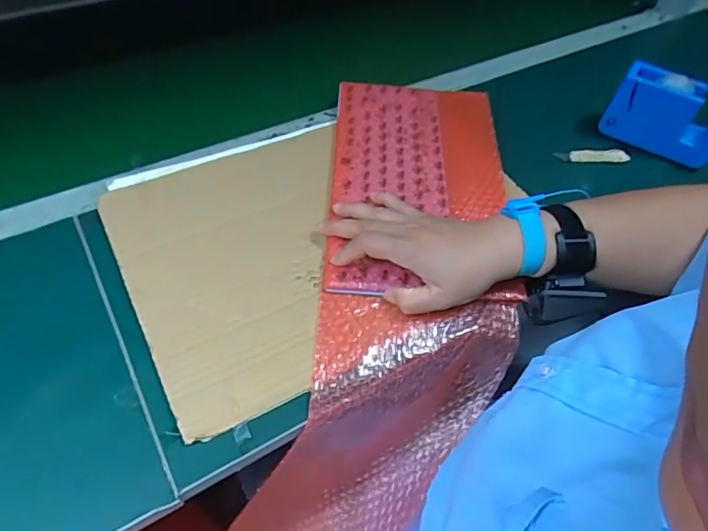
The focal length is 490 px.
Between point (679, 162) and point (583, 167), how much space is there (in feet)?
0.393

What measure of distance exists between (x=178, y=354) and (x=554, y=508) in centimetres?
29.7

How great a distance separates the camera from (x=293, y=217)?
513mm

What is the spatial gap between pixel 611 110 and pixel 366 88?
0.302 m

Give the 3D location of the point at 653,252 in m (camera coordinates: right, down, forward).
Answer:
(0.268, -0.011, 0.438)

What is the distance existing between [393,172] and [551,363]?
0.937 ft

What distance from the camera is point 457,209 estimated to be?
0.508 meters

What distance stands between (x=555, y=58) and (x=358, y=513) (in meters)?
0.696

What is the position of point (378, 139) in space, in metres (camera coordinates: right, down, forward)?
(0.028, -0.145, 0.562)

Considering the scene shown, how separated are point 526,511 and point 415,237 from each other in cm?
23.9

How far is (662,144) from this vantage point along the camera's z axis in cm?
59.7

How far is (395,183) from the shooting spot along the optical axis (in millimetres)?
524

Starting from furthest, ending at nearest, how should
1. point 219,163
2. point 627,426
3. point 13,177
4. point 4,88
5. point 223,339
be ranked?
point 13,177 > point 4,88 > point 219,163 > point 223,339 > point 627,426

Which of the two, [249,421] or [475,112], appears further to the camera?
[475,112]

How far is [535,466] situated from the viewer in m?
0.256

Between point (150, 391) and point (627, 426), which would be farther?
point (150, 391)

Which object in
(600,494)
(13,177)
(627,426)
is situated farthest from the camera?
(13,177)

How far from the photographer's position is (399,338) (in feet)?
1.385

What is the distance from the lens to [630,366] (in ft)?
0.916

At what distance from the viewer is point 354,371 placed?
0.404 meters

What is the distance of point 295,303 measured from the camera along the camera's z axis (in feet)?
1.435

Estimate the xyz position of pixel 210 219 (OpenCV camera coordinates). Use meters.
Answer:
(-0.144, -0.047, 0.491)

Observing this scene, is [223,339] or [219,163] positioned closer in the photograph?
[223,339]
